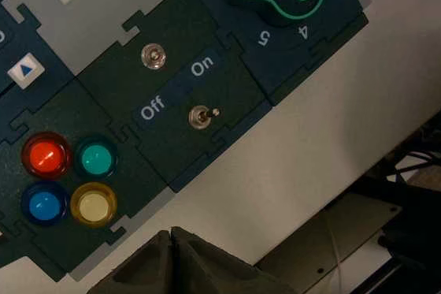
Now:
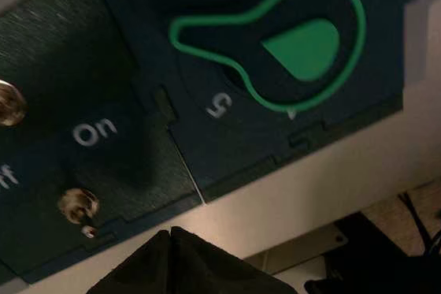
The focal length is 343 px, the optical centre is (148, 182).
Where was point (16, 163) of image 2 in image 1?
[163, 93]
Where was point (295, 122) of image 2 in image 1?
[309, 40]
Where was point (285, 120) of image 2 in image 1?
[302, 40]
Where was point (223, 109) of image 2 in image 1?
[266, 40]
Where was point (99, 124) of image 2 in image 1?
[204, 60]
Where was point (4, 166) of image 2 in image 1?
[156, 96]
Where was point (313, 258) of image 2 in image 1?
[376, 232]
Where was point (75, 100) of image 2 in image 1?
[190, 49]
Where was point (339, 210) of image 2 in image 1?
[374, 151]
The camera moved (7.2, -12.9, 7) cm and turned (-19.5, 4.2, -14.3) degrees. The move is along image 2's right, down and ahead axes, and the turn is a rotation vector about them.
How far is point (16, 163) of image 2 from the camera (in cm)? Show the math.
Match in image 1: (163, 93)
Lens distortion: small
Without the rotation = (163, 93) rotated by (19.5, -4.2, 14.3) degrees = (179, -43)
Shift in y = -43 - 163 = -206 px
Pixels from centre = -43 - 182 = -225 px
Depth = (focal length * move down - pixels from centre * move ahead) / shift = (343 * (-12.9) - (-225) * 7) / (-206) = (-4424.7 - (-1575)) / (-206) = -2849.7 / (-206) = 13.8 cm
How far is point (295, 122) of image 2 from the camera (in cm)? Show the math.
Match in image 1: (309, 40)
Lens distortion: small
Without the rotation = (309, 40) rotated by (19.5, -4.2, 14.3) degrees = (359, -61)
Shift in y = -61 - 122 = -183 px
Pixels from centre = -61 - 182 = -243 px
Depth = (focal length * move down - pixels from centre * move ahead) / shift = (343 * (-12.9) - (-243) * 7) / (-183) = (-4424.7 - (-1701)) / (-183) = -2723.7 / (-183) = 14.9 cm
